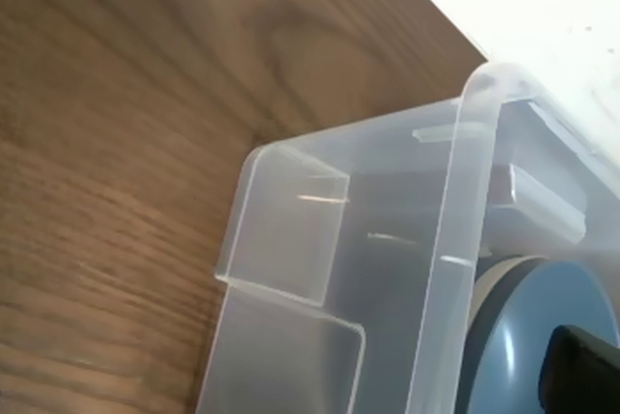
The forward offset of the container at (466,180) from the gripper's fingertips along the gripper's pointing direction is 8.9 centimetres.
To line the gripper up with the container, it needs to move 6.7 centimetres right.
